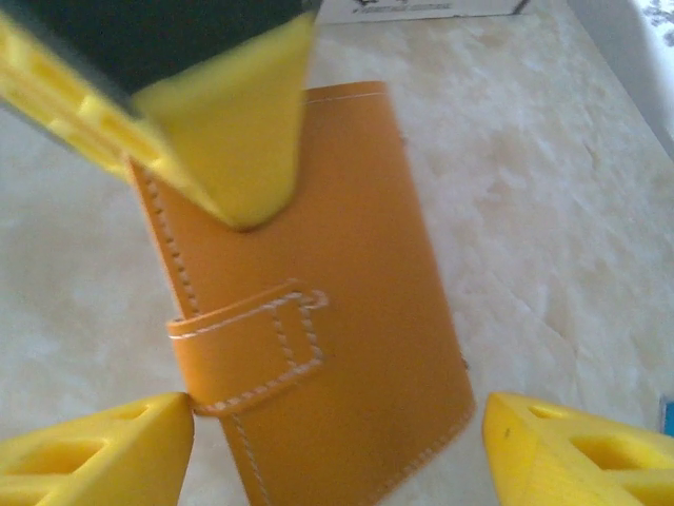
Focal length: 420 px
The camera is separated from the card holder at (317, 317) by 9.8 cm.
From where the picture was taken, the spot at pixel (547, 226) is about 30.0 cm away.
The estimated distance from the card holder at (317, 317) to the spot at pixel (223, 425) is 3.1 cm.
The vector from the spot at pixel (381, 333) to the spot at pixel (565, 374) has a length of 20.8 cm.
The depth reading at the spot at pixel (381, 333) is 10.7 cm.
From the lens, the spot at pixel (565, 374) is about 25.8 cm away.
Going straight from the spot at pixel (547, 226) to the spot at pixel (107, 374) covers 28.9 cm.
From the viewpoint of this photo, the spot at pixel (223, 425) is 8.8 cm away.
